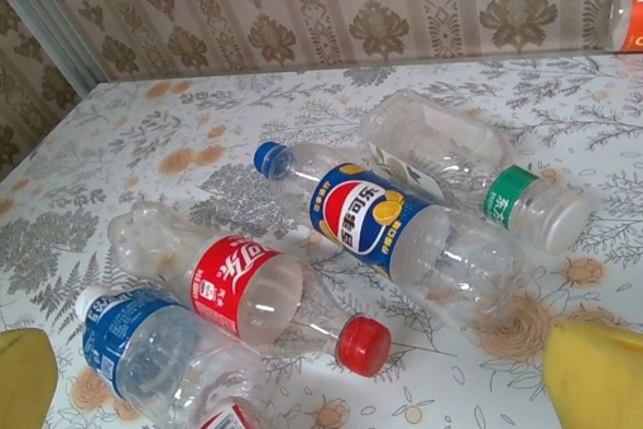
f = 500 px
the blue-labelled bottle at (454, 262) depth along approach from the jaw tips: 150 mm
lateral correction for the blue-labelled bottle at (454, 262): right
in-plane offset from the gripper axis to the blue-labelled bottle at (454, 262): right by 88 mm, down by 93 mm
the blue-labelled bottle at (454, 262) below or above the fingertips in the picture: above
